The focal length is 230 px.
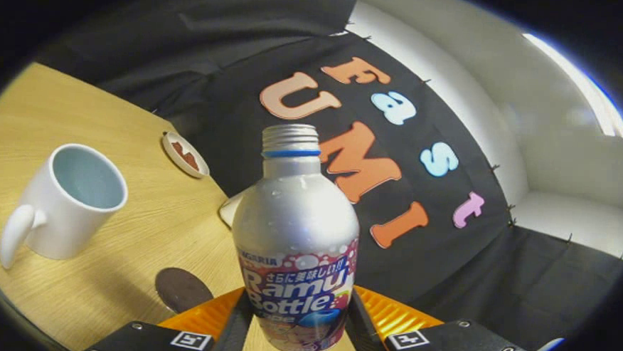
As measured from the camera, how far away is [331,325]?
10.4cm

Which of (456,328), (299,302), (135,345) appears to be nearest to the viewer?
(135,345)

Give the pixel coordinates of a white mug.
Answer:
(67, 201)

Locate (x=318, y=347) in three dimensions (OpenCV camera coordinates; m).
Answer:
(0.007, 0.121, 0.103)

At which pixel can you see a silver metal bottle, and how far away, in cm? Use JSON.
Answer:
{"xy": [295, 228], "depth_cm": 9.2}

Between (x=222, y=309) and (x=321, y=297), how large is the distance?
54mm

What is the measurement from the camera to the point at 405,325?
78 millimetres

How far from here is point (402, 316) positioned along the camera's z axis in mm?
87

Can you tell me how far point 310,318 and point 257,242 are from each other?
0.190 ft

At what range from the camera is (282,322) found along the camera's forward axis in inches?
3.89

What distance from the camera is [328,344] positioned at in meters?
0.108

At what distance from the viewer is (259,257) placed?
0.306 feet

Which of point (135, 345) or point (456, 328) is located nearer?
point (135, 345)

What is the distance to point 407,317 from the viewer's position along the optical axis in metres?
0.085

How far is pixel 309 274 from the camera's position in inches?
3.67

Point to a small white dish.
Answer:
[184, 154]

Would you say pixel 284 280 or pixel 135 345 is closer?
pixel 135 345

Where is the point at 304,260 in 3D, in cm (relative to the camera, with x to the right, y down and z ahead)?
(-0.3, 4.1, 9.1)

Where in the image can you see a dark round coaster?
(182, 290)

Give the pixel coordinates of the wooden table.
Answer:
(131, 255)

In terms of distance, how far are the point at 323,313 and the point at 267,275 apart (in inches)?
1.62
